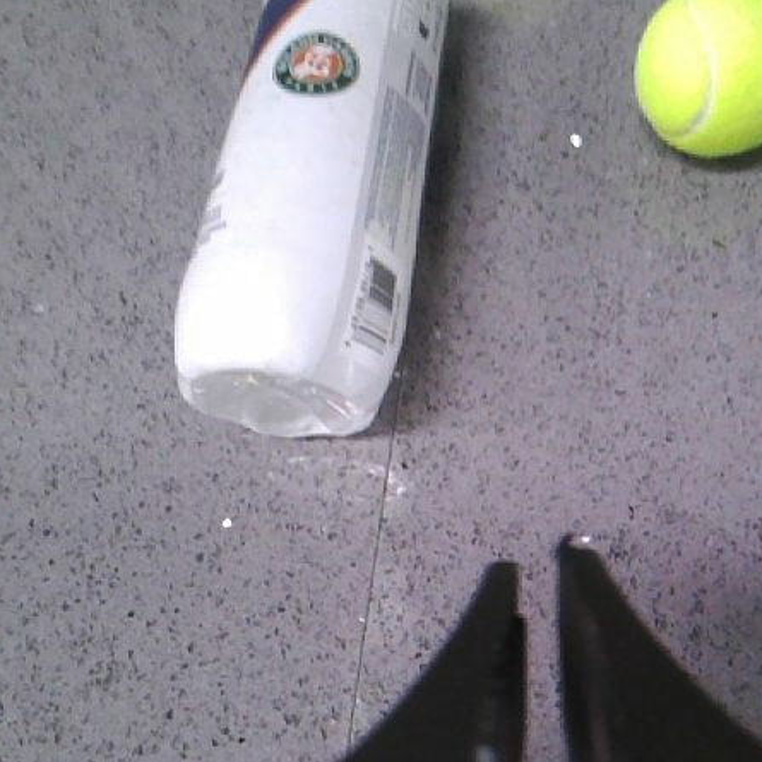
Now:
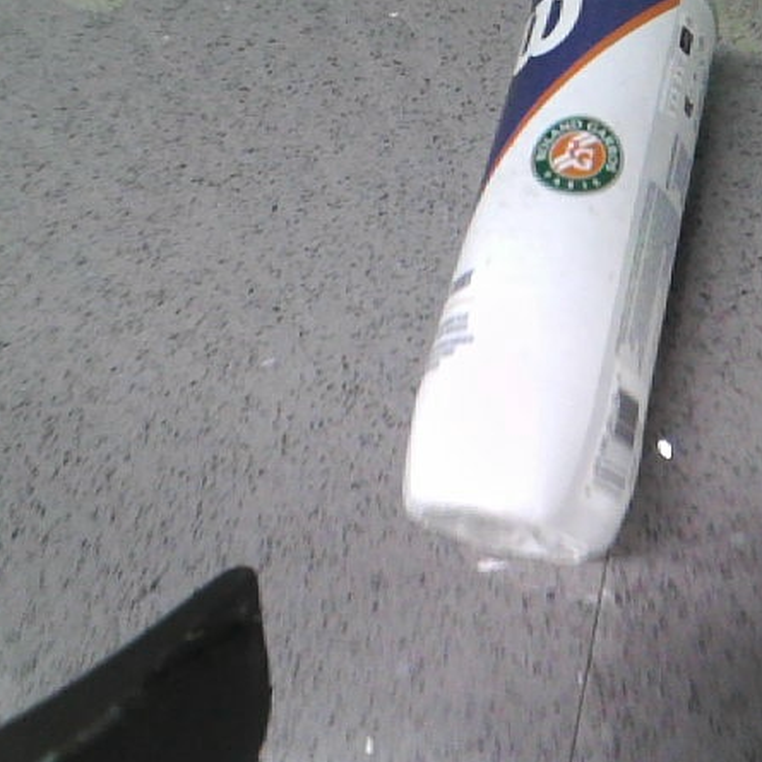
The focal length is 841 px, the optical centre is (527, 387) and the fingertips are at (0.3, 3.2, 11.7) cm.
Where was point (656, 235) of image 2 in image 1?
[399, 133]
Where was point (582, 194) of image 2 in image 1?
[322, 95]
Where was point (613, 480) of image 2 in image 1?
[374, 339]
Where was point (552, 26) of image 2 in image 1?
out of view
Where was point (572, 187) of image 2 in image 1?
[312, 90]
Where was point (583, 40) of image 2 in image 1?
out of view
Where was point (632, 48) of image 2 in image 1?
out of view
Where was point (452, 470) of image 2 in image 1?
[217, 334]
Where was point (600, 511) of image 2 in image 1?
[363, 364]
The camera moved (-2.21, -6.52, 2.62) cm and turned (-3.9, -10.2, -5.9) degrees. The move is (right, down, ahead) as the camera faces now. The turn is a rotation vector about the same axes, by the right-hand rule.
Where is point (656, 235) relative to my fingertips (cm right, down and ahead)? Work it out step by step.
Same point in image 1: (399, 133)
Lens distortion: small
Corrected for the turn = (399, 133) rotated by (3.9, 10.2, 5.9) degrees = (578, 67)
Shift in y = 67 - 235 = -168 px
Pixels from centre = 67 - 387 = -320 px
Depth = (focal length * move down - pixels from centre * move ahead) / shift = (841 * (-6.52) - (-320) * 2.62) / (-168) = (-5483.32 - (-838.4)) / (-168) = -4644.92 / (-168) = 27.6 cm
Right of the camera = (x - centre x) * depth / focal length = (656 - 527) * 27.6 / 841 = 4.2 cm
Down from the camera = (y - centre y) * depth / focal length = (235 - 387) * 27.6 / 841 = -5.0 cm
Offset = (right, down, depth) - fingertips = (4.2, -5.0, 27.6) - (0.3, 3.2, 11.7) = (3.9, -8.2, 15.9) cm
Is that point where the fingertips would close? no
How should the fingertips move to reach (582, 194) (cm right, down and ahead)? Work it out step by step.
Same point in image 1: (322, 95)
Lens distortion: small
Corrected for the turn = (322, 95) rotated by (3.9, 10.2, 5.9) degrees = (506, 25)
Shift in y = 25 - 194 = -169 px
Pixels from centre = 25 - 387 = -362 px
Depth = (focal length * move down - pixels from centre * move ahead) / shift = (841 * (-6.52) - (-362) * 2.62) / (-169) = (-5483.32 - (-948.44)) / (-169) = -4534.88 / (-169) = 26.8 cm
Right of the camera = (x - centre x) * depth / focal length = (582 - 527) * 26.8 / 841 = 1.8 cm
Down from the camera = (y - centre y) * depth / focal length = (194 - 387) * 26.8 / 841 = -6.2 cm
Offset = (right, down, depth) - fingertips = (1.8, -6.2, 26.8) - (0.3, 3.2, 11.7) = (1.5, -9.4, 15.1) cm
Is that point where the fingertips would close? no
